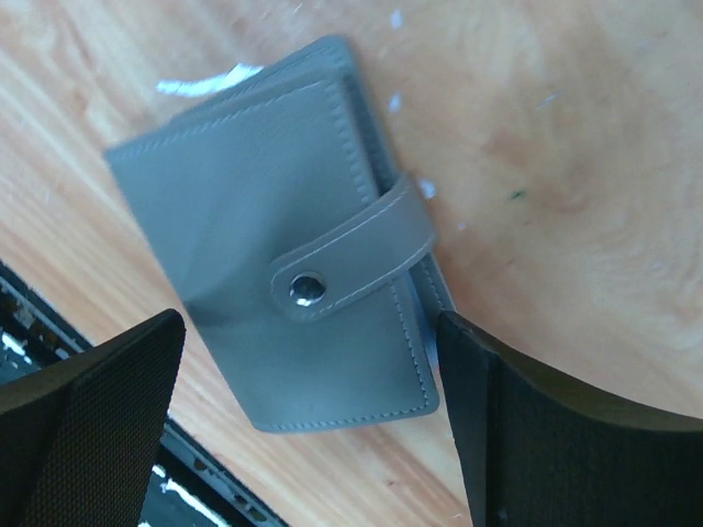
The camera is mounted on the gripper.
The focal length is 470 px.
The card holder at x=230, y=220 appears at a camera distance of 129 mm.
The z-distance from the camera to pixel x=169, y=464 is 203 mm.
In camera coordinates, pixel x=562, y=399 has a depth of 81 mm.
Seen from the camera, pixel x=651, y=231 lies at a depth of 136 mm.
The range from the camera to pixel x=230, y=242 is 131 mm.
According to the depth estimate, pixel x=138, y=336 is 115 mm from the camera.
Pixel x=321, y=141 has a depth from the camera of 117 mm.
